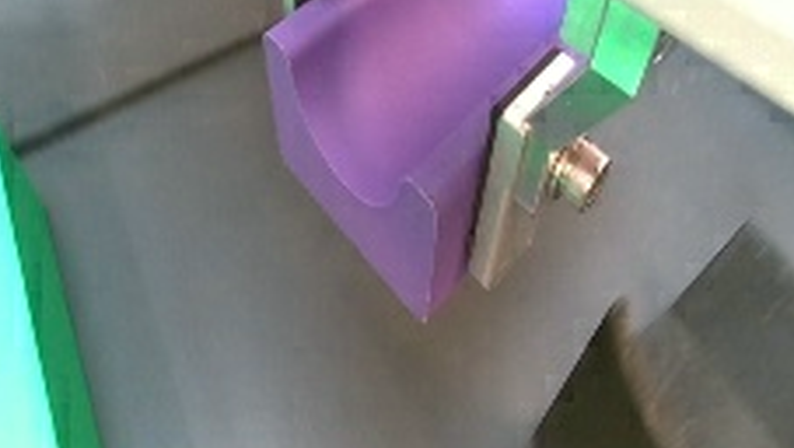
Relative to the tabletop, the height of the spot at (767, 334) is two centimetres.
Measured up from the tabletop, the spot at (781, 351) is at two centimetres.
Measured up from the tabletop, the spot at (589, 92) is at fourteen centimetres.
